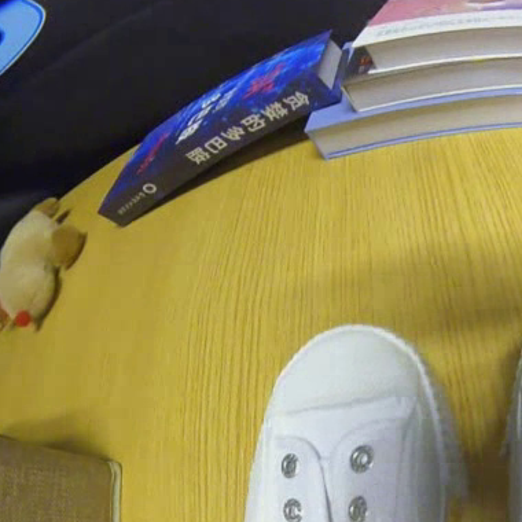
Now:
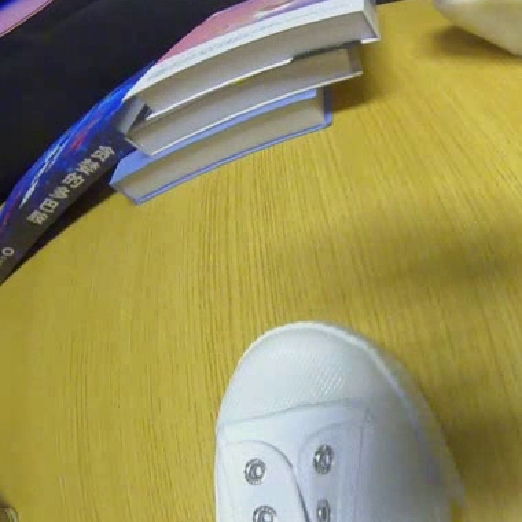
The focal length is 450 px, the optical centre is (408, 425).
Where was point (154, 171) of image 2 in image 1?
[355, 128]
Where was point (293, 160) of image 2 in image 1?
[519, 147]
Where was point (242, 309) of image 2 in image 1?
[488, 275]
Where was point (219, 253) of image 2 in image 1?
[450, 218]
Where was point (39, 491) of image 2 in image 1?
[156, 447]
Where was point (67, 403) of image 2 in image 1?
[223, 350]
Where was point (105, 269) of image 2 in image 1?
[286, 217]
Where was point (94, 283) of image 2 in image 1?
[270, 229]
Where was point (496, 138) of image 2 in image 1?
out of view
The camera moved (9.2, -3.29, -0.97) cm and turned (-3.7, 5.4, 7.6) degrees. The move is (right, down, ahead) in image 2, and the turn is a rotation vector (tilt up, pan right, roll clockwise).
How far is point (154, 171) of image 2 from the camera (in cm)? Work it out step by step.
In image 1: (355, 128)
Lens distortion: too large to triangulate
Depth by eye ≈ 23.0 cm
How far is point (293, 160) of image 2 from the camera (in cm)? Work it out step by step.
In image 1: (519, 147)
Lens distortion: too large to triangulate
Depth by eye ≈ 22.6 cm
